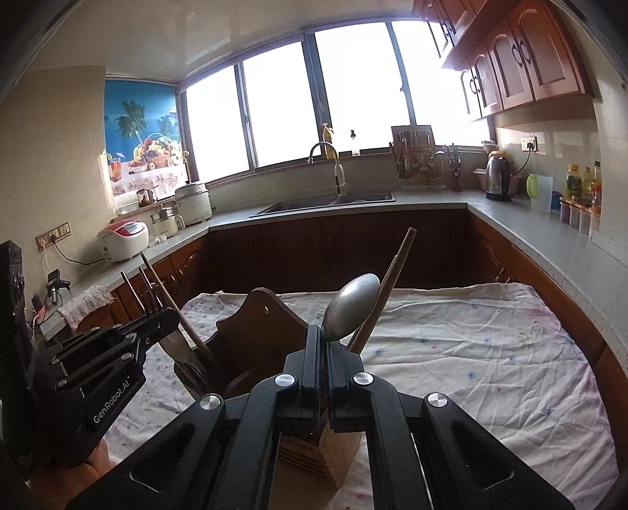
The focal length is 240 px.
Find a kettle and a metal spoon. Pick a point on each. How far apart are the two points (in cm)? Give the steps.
Kettle: at (498, 169), depth ≈ 85.4 cm
Metal spoon: at (352, 303), depth ≈ 10.9 cm
Gap in the image plane ≈ 98.2 cm
Depth gap = 85.4 - 10.9 = 74.5 cm
Total distance = sqrt(gap in the image plane^2 + depth gap^2) = sqrt(98.2^2 + 74.5^2) = 123.3 cm
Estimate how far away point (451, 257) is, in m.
1.051
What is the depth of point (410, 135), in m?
1.205
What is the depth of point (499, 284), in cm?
37.5
